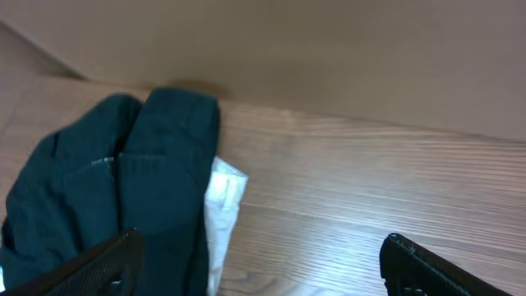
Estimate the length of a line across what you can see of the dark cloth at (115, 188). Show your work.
Physical span ≈ 24.3 cm
Opposite edges: (14, 184), (203, 193)
Span in the image = sqrt((203 - 14)^2 + (193 - 184)^2) = 189 px
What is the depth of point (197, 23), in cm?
29.2
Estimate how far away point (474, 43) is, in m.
0.24
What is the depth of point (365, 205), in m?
0.39
